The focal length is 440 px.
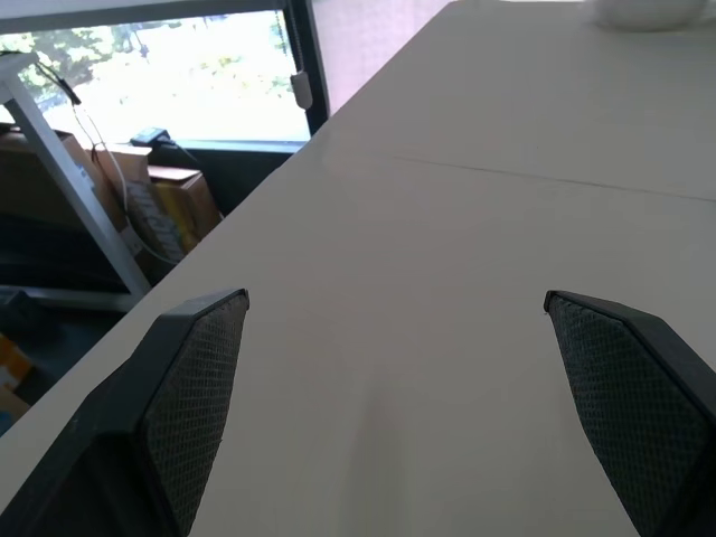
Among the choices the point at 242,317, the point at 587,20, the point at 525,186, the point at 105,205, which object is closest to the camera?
the point at 242,317

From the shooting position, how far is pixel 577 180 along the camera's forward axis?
27.2cm

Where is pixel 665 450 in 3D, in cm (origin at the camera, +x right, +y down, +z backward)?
(4.4, 2.6, -6.3)

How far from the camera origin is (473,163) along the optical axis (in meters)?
0.300

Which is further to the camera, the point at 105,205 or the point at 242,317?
the point at 105,205

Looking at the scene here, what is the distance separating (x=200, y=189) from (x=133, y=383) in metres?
1.125

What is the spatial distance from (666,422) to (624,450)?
0.040ft

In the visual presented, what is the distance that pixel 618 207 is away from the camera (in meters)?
0.249

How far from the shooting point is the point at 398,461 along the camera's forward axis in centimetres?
14.7

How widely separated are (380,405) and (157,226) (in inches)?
46.12

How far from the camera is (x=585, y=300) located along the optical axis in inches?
3.60

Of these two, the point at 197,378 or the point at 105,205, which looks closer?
the point at 197,378

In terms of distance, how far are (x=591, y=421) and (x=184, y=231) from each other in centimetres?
120.0

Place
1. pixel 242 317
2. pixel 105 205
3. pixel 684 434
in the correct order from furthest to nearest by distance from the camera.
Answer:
pixel 105 205 > pixel 242 317 > pixel 684 434

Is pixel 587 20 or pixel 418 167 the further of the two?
pixel 587 20

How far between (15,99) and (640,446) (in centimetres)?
111.1

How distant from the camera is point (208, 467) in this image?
0.249 ft

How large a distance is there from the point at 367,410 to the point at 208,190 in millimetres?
1076

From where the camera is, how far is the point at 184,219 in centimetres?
113.8

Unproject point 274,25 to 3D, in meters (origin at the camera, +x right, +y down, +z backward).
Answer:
(-0.186, -0.538, -0.967)

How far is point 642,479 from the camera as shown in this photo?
6.8 cm

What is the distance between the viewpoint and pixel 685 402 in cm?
6.1

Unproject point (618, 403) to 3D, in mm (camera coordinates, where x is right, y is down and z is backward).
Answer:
(45, 23, -75)
